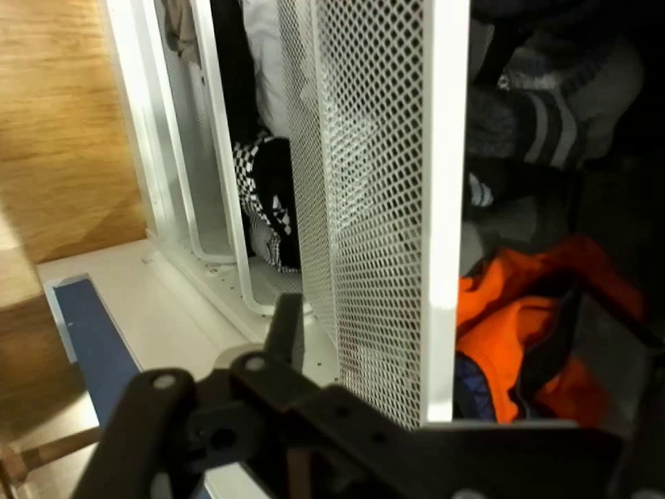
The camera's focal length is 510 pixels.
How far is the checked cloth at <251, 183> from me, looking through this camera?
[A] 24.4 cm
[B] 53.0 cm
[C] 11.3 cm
[B] 53.0 cm
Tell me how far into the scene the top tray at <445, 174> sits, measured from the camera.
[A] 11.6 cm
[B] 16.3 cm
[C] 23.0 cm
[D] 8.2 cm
[C] 23.0 cm
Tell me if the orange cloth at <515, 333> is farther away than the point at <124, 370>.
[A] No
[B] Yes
[A] No
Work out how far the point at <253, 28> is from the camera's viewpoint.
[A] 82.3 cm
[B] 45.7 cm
[B] 45.7 cm
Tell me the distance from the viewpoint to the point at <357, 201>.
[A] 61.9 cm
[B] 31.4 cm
[B] 31.4 cm
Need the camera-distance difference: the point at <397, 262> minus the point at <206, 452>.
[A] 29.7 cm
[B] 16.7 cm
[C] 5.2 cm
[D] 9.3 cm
[B] 16.7 cm
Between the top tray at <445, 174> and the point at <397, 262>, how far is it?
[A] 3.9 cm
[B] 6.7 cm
[B] 6.7 cm
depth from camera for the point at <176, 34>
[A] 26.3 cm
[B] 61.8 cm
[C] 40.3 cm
[B] 61.8 cm
